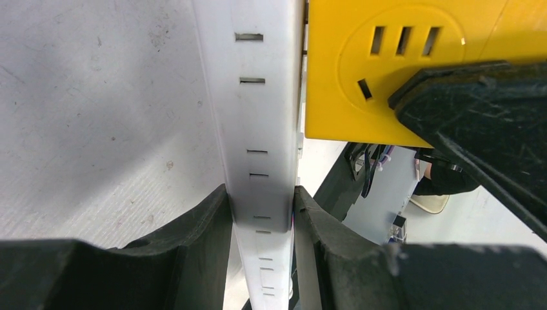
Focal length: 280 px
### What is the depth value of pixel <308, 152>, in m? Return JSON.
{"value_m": 0.302}

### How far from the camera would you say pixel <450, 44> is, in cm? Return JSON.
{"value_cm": 6.7}

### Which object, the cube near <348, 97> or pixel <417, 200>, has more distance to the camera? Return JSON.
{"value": "pixel <417, 200>"}

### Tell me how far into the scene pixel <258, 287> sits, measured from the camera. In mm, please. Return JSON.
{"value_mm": 181}

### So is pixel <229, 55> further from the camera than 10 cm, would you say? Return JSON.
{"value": false}

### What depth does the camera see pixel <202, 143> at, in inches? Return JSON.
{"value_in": 7.5}

